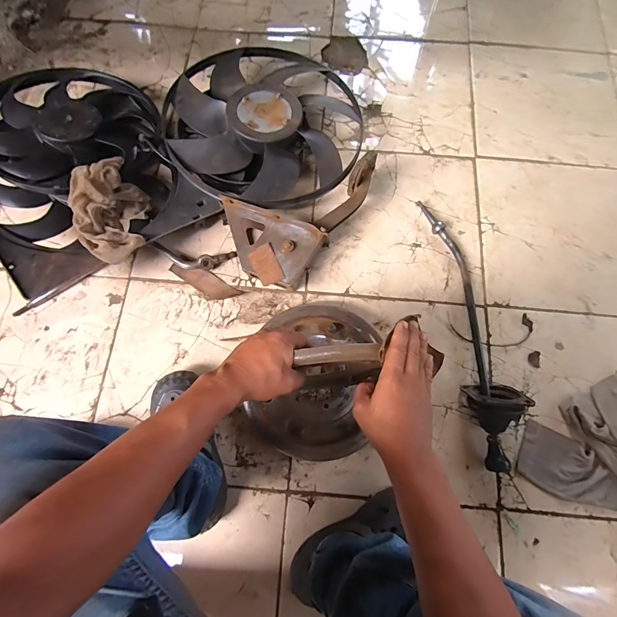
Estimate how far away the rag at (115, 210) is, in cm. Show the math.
Edges: (111, 157), (110, 264)
Real size ~ 22.9 cm
Size in the image = sqrt((111 - 110)**2 + (264 - 157)**2) = 107 px
Focal length ~ 340 px
Depth = focal length * real size / size in the image = 340 * 22.9 / 107 = 72.8 cm
